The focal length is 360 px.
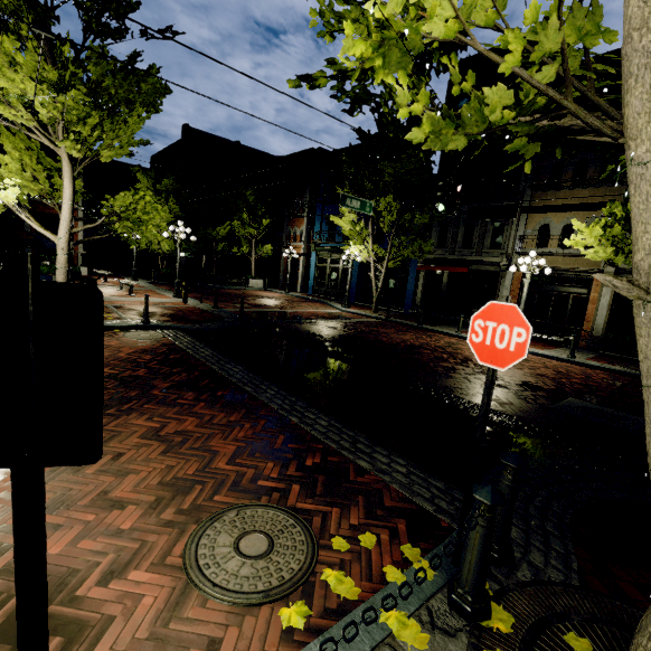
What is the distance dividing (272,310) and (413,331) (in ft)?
22.7

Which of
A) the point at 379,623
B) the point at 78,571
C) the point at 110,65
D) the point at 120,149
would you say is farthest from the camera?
the point at 120,149

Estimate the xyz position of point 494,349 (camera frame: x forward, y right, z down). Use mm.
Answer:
(2431, 1150, 165)

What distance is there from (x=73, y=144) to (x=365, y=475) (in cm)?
990

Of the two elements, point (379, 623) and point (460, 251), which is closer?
point (379, 623)

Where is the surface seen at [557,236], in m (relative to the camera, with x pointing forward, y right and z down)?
(16.79, 10.83, -4.14)

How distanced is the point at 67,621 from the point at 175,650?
705 millimetres

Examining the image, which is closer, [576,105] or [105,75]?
[576,105]

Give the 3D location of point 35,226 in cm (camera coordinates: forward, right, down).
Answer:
(935, -757, -258)

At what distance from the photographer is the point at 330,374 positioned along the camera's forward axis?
791cm

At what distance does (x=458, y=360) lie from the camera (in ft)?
35.4

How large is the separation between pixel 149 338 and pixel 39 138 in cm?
562

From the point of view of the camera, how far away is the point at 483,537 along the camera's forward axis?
2.25 m

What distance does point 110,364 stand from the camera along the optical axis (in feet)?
22.9

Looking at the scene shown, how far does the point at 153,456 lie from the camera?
13.0 ft

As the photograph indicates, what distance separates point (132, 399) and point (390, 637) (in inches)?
188

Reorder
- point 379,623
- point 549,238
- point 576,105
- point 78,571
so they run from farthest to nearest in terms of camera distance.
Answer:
point 549,238, point 78,571, point 379,623, point 576,105

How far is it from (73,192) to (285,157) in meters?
26.1

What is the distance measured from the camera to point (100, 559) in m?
2.59

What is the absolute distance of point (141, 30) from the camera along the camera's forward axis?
9486mm

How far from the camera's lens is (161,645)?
206 centimetres

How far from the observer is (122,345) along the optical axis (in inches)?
333
